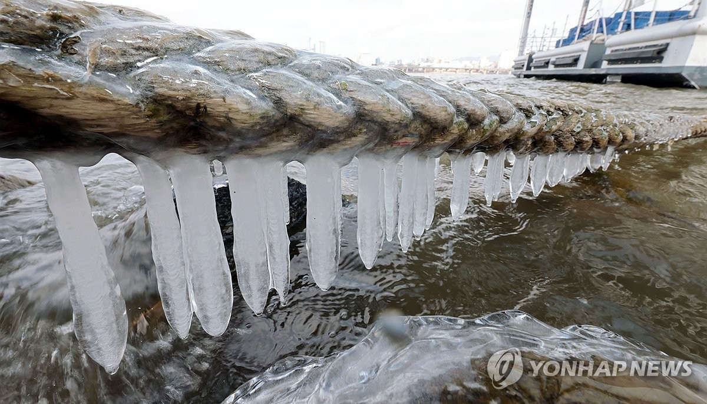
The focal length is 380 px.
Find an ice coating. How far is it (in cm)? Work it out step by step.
Position in the image: (85, 266)
Edges: (56, 157), (115, 371)
Size in pixels = √((115 - 56)² + (371 - 157)²) = 222 px
True size ≈ 19.0 cm
Distance from the camera = focal length × true size / size in pixels = 380 × 19.0 / 222 = 32.5 cm
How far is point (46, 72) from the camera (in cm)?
22.3
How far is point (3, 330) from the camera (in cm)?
43.8
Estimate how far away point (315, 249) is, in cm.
42.9
